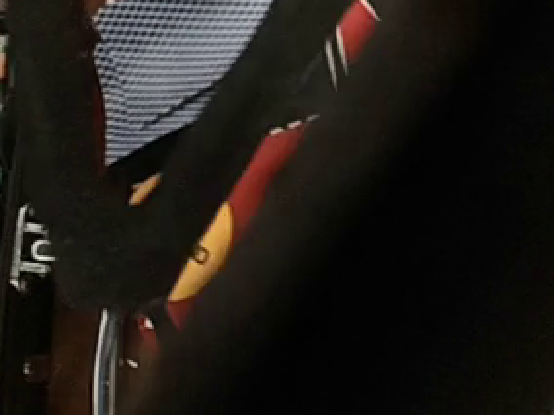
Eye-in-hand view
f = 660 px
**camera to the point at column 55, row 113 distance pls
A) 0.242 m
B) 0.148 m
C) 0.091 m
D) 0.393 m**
C

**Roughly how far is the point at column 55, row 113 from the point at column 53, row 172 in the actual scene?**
0.008 m.

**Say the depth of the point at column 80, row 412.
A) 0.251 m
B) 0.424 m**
A

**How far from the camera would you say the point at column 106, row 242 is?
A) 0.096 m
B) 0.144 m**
A

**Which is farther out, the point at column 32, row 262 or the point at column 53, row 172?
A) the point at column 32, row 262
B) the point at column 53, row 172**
A

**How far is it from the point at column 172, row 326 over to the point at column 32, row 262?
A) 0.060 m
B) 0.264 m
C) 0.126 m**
A

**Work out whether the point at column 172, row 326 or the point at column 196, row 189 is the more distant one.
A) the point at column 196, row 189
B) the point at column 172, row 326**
B

